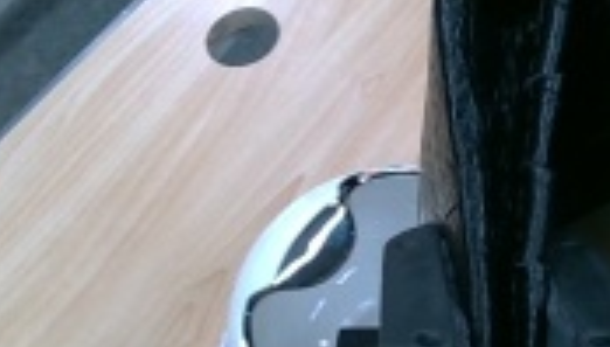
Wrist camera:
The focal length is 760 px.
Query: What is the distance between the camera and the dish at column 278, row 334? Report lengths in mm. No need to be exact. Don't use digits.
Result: two hundred eighty-seven millimetres
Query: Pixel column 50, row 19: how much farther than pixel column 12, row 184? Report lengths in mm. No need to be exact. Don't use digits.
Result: nine hundred fifty-seven millimetres
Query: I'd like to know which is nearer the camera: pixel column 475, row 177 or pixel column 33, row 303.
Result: pixel column 475, row 177
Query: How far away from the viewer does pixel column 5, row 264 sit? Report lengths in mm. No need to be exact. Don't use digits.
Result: four hundred sixty-seven millimetres
